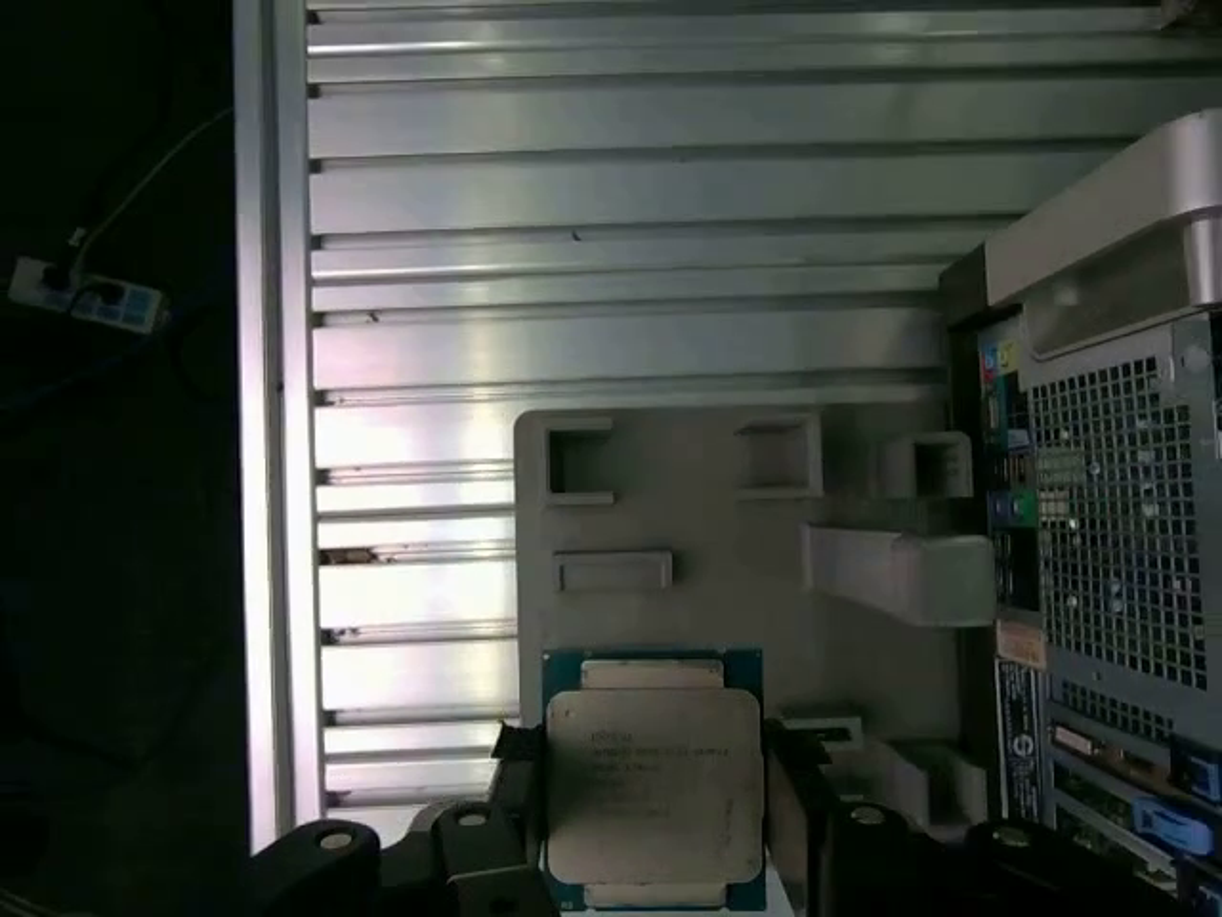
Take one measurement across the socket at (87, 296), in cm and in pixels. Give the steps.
Physical size: about 7.1 cm
Endpoints: (82, 320), (93, 275)
Size in pixels = sqrt((93 - 82)^2 + (320 - 275)^2) = 46 px
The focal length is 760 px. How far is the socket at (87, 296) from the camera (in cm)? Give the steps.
Distance = focal length * physical size / size in pixels = 760 * 7.1 / 46 = 117.3 cm
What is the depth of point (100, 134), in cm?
119.9
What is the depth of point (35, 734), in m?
1.14
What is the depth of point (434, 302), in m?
0.38
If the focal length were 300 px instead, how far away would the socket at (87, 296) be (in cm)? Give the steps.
Distance = focal length * physical size / size in pixels = 300 * 7.1 / 46 = 46.3 cm
